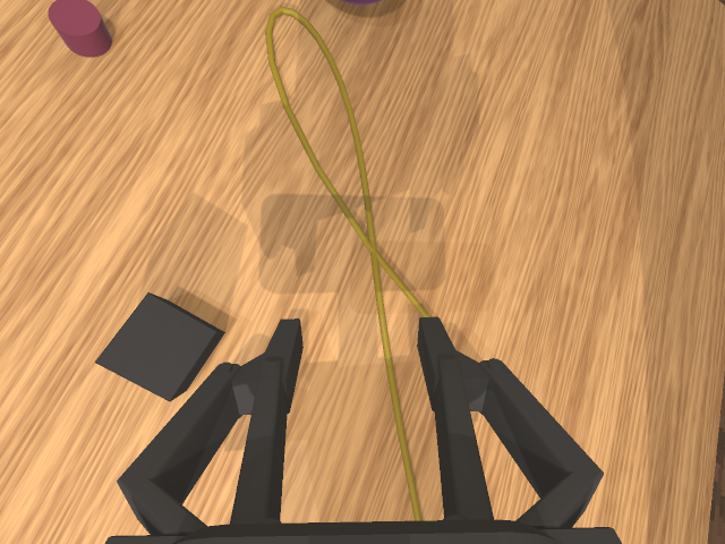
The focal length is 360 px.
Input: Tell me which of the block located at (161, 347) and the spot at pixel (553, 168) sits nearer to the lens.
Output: Of the spot at pixel (553, 168) and the block located at (161, 347), the one nearer the lens is the block located at (161, 347).
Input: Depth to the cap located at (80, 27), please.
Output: Along the camera's viewing axis, the cap located at (80, 27) is 16.1 cm out.
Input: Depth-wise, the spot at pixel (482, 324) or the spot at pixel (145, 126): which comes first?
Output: Between the spot at pixel (482, 324) and the spot at pixel (145, 126), the one more in the foreground is the spot at pixel (145, 126).
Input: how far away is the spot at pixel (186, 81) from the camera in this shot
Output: The estimated depth of the spot at pixel (186, 81) from the camera is 18.2 cm.
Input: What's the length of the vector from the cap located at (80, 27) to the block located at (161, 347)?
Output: The cap located at (80, 27) and the block located at (161, 347) sit about 15.1 cm from each other.
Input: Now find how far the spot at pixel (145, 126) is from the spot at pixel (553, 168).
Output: As the crow flies, the spot at pixel (553, 168) to the spot at pixel (145, 126) is 24.2 cm.
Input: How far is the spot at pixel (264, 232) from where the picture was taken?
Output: From the lens, the spot at pixel (264, 232) is about 17.9 cm away.
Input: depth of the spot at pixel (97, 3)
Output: The camera sees the spot at pixel (97, 3) at a depth of 17.8 cm.
